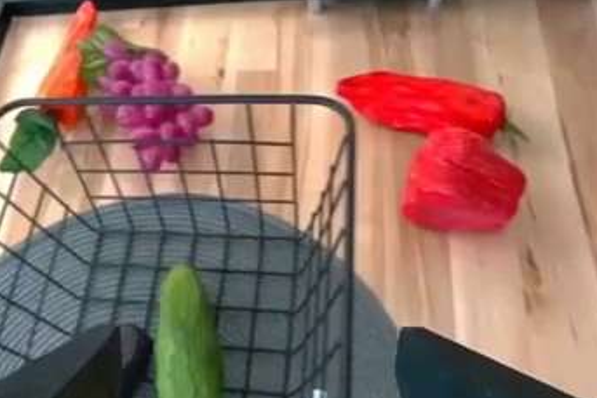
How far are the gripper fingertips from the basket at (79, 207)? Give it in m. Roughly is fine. ~0.37 m
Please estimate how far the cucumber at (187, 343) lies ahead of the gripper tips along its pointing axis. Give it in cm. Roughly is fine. ~21 cm
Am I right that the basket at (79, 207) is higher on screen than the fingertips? yes
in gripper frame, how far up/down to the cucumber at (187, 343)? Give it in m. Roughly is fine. down: 0.11 m
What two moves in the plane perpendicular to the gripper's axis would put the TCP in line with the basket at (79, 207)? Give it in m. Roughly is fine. left: 0.12 m; down: 0.06 m
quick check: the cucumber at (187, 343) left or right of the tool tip left
